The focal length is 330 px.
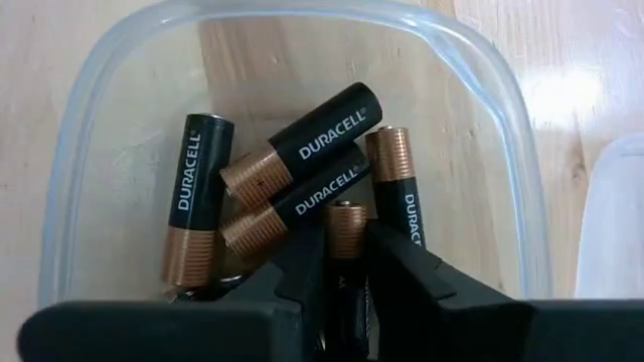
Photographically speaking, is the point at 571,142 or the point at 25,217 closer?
the point at 25,217

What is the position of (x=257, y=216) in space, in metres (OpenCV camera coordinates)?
(-0.018, 0.010, 0.094)

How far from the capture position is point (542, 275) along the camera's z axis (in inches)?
5.18

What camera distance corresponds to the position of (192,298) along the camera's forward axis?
95mm

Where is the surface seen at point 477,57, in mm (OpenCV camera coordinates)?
(60, -47, 124)

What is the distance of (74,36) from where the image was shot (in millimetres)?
99

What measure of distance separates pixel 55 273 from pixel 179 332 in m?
0.09

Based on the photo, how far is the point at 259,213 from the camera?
9.4 cm

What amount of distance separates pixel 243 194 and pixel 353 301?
0.04 m

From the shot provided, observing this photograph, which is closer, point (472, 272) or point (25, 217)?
point (25, 217)

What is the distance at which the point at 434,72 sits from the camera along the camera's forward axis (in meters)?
0.12

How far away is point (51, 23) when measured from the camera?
98 millimetres

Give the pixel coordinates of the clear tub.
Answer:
(101, 131)

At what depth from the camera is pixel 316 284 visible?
75 mm

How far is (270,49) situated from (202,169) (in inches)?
1.86

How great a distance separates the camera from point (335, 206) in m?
0.10

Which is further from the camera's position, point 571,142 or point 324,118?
point 571,142

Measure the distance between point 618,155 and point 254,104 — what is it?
0.498 ft
